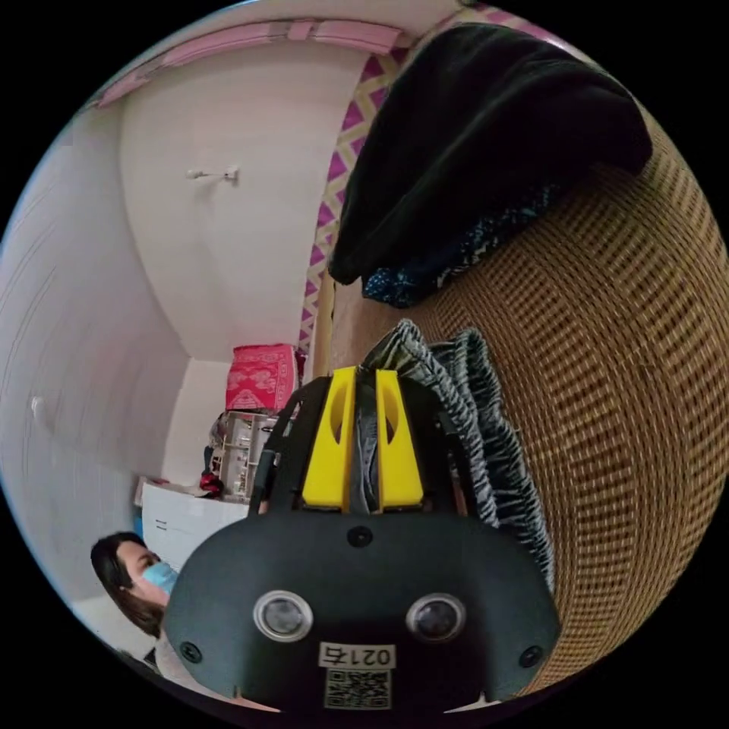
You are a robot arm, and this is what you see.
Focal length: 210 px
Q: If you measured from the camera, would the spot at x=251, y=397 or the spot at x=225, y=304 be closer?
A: The spot at x=225, y=304.
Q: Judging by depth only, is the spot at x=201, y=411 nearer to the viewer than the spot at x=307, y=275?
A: No.
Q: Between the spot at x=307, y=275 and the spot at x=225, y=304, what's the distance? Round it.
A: 4 ft.
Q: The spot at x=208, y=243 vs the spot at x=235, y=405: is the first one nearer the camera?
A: Yes.
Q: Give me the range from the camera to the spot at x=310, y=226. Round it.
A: 6 ft.
